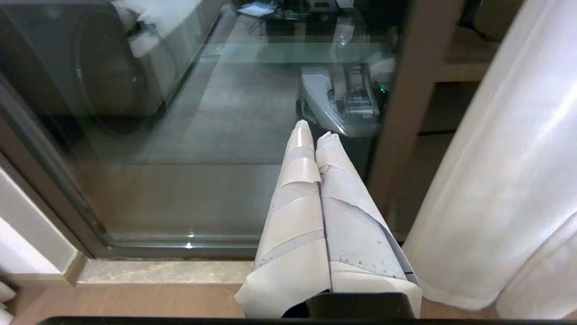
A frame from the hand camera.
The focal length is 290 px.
Which one is farther, camera-wise: the point at x=55, y=208 or the point at x=27, y=54? Use a full sentence. -> Depth comparison of the point at x=55, y=208 and the point at x=27, y=54: the farther is the point at x=55, y=208.
Given 20 in, is the point at x=47, y=168 nearer the camera than that? (Y/N) -> N
What's the z-distance of the point at x=162, y=82 from the camera? Roughly is fine. Use a full sentence. -> The camera depth at the point at x=162, y=82 is 25 in.
Need to know how much deeper the point at x=77, y=229 is than the point at x=33, y=111. Roughly is fine. Use a full sentence. -> From the viewpoint, the point at x=77, y=229 is farther than the point at x=33, y=111 by approximately 10 in.
Compute the norm of the vector from the point at x=41, y=150 to the point at x=47, y=168. Roughly is fine. Use a full sentence. -> The distance of the point at x=41, y=150 from the point at x=47, y=168 is about 2 in.
How far is the point at x=162, y=82 from the point at x=27, y=54? Roughly is fine. Use a full sentence. -> The point at x=162, y=82 and the point at x=27, y=54 sit about 10 in from each other.
How far does the camera sit from the point at x=41, y=150? Roughly is fine. Use a full sentence. -> The point at x=41, y=150 has a depth from the camera of 29 in.
How far are the point at x=77, y=229 and the point at x=55, y=208 from each other? Roughly is fine. Use a full sentence. -> The point at x=77, y=229 and the point at x=55, y=208 are 4 in apart.
